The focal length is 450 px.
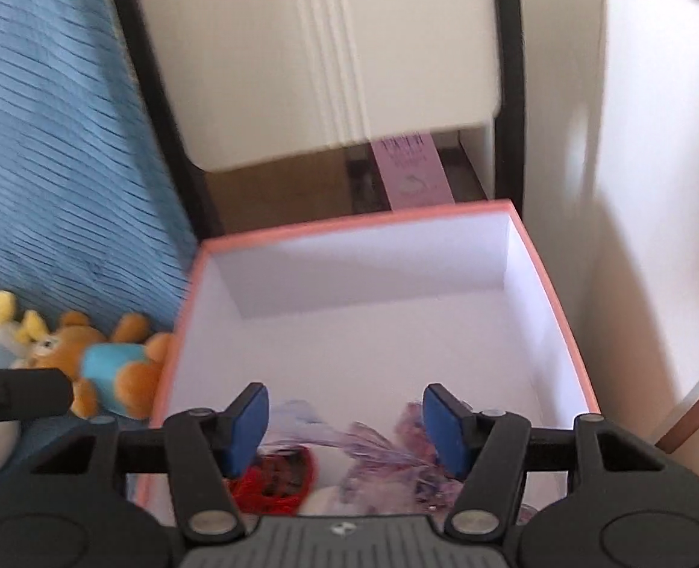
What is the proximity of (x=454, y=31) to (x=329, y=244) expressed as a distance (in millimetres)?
224

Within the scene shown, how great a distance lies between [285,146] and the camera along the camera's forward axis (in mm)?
354

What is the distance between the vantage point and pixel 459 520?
5.9cm

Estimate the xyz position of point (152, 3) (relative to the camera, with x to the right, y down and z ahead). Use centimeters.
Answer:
(-14.8, -21.6, 27.0)

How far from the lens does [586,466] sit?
0.069 metres

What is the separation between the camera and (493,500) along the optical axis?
0.063 meters

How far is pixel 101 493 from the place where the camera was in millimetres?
59

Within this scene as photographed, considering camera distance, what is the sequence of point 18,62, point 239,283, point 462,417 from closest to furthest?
1. point 462,417
2. point 18,62
3. point 239,283

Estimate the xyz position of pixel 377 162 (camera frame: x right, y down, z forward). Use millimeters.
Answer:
(67, -290, 1046)

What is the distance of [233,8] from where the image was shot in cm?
28.0

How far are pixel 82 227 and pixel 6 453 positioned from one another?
0.288 meters

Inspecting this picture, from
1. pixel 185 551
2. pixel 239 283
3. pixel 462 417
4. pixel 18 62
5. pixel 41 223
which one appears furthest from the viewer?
pixel 239 283

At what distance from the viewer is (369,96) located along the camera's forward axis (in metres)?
0.326

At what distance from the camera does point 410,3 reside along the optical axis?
28.0 cm

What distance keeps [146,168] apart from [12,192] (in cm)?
14.5

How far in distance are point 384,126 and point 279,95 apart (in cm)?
8.6

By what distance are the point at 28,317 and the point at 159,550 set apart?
524 mm

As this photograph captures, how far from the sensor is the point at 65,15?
0.222 meters

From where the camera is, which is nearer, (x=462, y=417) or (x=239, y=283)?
(x=462, y=417)

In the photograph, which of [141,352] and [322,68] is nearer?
[322,68]

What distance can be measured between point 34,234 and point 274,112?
0.842ft

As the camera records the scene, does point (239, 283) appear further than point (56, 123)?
Yes

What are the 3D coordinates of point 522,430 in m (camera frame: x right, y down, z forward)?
(0.036, 0.030, 0.084)
